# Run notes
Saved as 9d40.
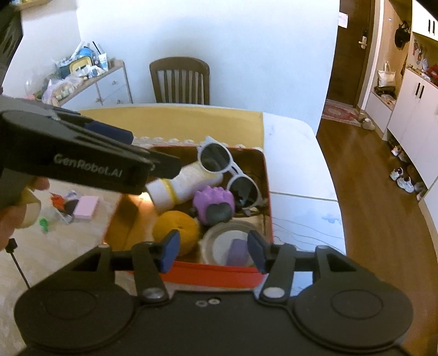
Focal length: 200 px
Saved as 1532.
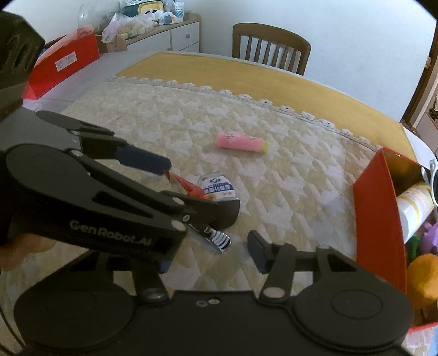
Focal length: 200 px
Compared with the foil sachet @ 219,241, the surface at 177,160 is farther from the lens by 6 centimetres.
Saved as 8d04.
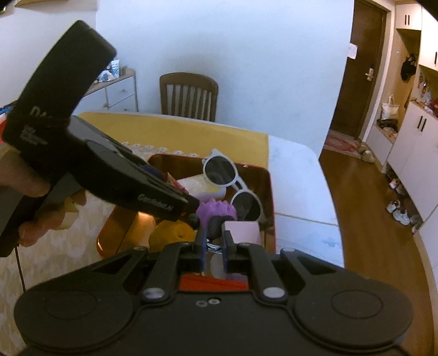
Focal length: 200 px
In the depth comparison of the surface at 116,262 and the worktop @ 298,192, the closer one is the surface at 116,262.
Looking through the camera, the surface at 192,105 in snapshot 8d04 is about 114 centimetres away.
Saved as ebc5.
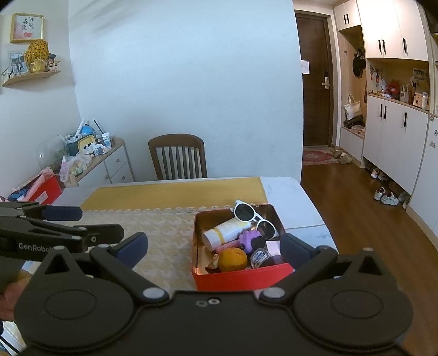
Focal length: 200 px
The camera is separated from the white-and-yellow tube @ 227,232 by 41 centimetres.
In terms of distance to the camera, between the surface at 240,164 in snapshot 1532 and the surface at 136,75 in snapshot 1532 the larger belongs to the surface at 136,75 in snapshot 1532.
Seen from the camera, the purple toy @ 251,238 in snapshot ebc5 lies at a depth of 38 centimetres.
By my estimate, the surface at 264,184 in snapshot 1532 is 20 centimetres from the camera.
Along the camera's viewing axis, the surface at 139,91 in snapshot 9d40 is 119 centimetres out.
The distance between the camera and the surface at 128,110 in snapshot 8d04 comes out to 118 centimetres.
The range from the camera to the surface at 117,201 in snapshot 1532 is 7 centimetres.
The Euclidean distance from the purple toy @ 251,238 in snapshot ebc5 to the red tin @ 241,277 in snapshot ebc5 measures 9 centimetres.
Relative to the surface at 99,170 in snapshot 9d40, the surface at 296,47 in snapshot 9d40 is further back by 75 centimetres.
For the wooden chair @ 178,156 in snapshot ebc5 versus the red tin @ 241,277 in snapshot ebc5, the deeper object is the wooden chair.
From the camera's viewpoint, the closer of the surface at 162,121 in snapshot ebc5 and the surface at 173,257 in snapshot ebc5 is the surface at 173,257 in snapshot ebc5.
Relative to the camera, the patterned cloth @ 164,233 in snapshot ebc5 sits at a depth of 50 centimetres.
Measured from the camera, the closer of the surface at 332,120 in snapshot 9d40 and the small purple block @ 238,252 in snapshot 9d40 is the small purple block @ 238,252 in snapshot 9d40.
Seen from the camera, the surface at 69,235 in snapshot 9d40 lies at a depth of 26 centimetres.
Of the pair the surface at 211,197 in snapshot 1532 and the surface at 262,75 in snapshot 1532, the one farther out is the surface at 262,75 in snapshot 1532.
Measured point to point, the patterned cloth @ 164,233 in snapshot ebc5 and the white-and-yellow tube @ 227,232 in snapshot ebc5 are 18 centimetres apart.
